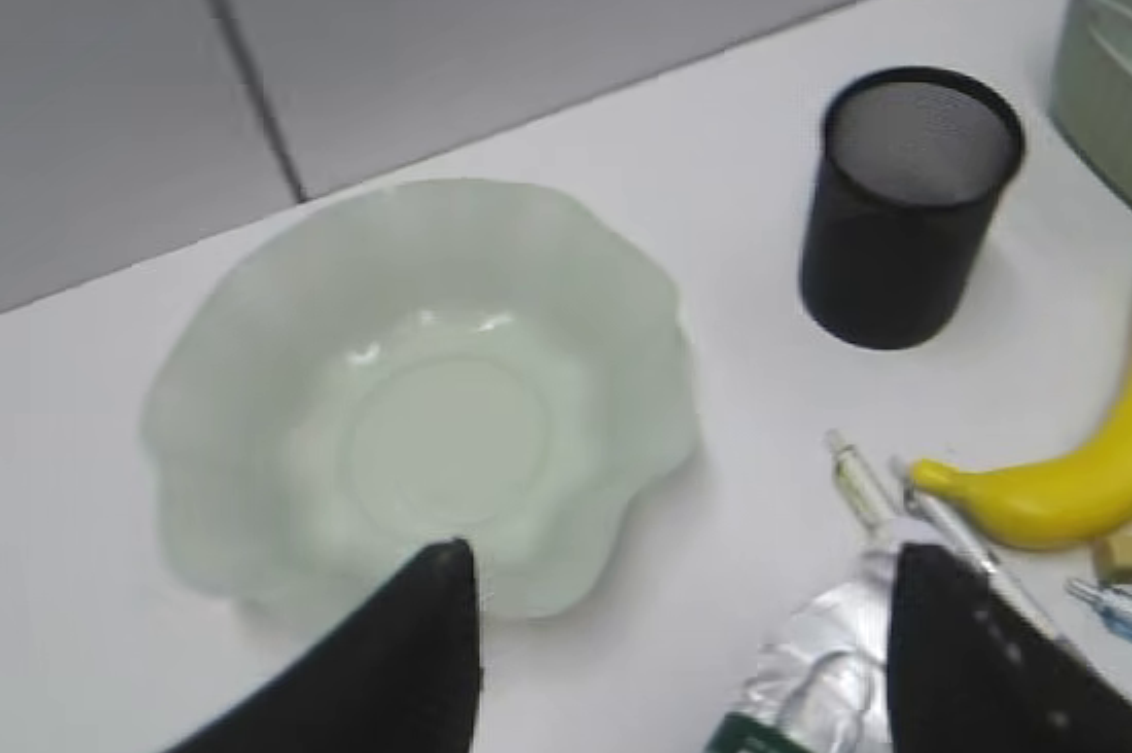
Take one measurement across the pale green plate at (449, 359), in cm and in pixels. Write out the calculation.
Real span ≈ 21.3 cm
Opposite edges: (157, 376), (693, 412)
Span in the image = √((693 - 157)² + (412 - 376)²) = 537 px
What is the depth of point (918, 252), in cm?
41.3
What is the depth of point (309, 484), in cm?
43.4
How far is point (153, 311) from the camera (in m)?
0.493
